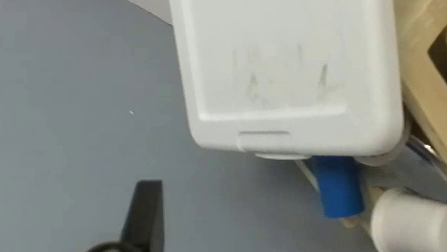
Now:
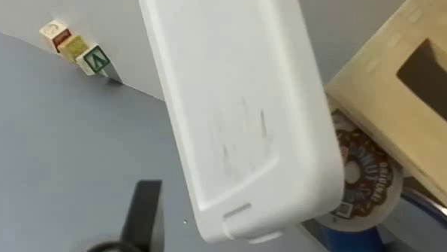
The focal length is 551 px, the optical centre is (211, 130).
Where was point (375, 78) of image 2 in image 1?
[414, 53]
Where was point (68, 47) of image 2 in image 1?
out of view
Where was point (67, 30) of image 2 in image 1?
out of view
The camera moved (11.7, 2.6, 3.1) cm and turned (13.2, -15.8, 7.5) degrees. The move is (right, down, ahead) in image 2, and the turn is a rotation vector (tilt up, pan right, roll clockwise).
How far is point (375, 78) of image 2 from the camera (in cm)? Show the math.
In image 1: (414, 53)
Lens distortion: small
With the camera's turn undone = (414, 53) rotated by (-13.2, 15.8, -7.5) degrees = (602, 138)
Disparity in x = 602 - 375 = 227 px
Pixels from centre = 602 - 211 = 391 px
Depth = (focal length × move right - pixels from centre × move ahead) / disparity = (551 × 11.7 - 391 × 3.1) / 227 = (6446.7 - 1212.1) / 227 = 5234.6 / 227 = 23.1 cm
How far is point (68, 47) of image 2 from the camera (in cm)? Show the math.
In image 1: out of view, so can't triangulate
Estimated depth ≈ 82.1 cm
